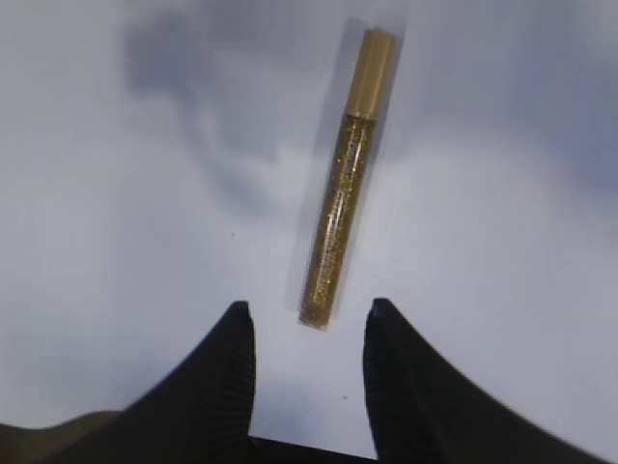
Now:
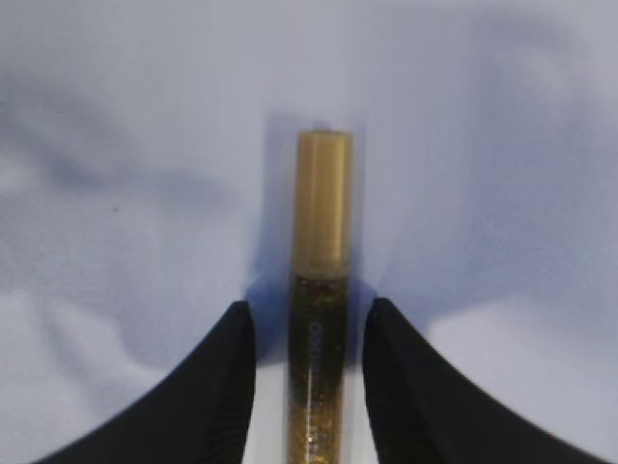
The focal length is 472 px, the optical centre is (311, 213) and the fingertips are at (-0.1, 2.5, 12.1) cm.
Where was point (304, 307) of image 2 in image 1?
[348, 133]
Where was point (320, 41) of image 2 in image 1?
out of view
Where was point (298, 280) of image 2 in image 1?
[348, 117]
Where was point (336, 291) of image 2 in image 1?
[368, 128]
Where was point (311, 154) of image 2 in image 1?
[370, 46]
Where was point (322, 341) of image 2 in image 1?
[354, 155]
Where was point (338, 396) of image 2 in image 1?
[357, 192]
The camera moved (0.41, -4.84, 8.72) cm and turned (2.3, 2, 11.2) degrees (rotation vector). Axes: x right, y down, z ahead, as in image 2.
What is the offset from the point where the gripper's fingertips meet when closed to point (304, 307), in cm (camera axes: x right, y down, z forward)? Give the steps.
In image 1: (348, 133)
Lens distortion: small
Corrected for the turn = (348, 133) rotated by (-2.3, -2, -11.2) degrees = (317, 148)
Disparity in y = 148 - 307 = -159 px
Pixels from centre = 148 - 213 = -65 px
Depth = (focal length · move down - pixels from centre · move ahead) / disparity = (472 · (-4.84) - (-65) · 8.72) / (-159) = (-2284.48 - (-566.8)) / (-159) = -1717.68 / (-159) = 10.8 cm
Right of the camera = (x - centre x) · depth / focal length = (304 - 311) · 10.8 / 472 = -0.2 cm
Down from the camera = (y - centre y) · depth / focal length = (307 - 213) · 10.8 / 472 = 2.2 cm
From the fingertips = (right, down, depth) - fingertips = (-0.2, 2.2, 10.8) - (-0.1, 2.5, 12.1) = (-0.1, -0.3, -1.3) cm
Between the fingers? yes
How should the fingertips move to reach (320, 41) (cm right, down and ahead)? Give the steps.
In image 1: out of view, so can't triangulate
Estimated depth ≈ 10.6 cm
Right of the camera = (x - centre x) · depth / focal length = (320 - 311) · 10.6 / 472 = 0.2 cm
Down from the camera = (y - centre y) · depth / focal length = (41 - 213) · 10.6 / 472 = -3.9 cm
From the fingertips = (right, down, depth) - fingertips = (0.2, -3.9, 10.6) - (-0.1, 2.5, 12.1) = (0.3, -6.4, -1.5) cm
Between the fingers? no
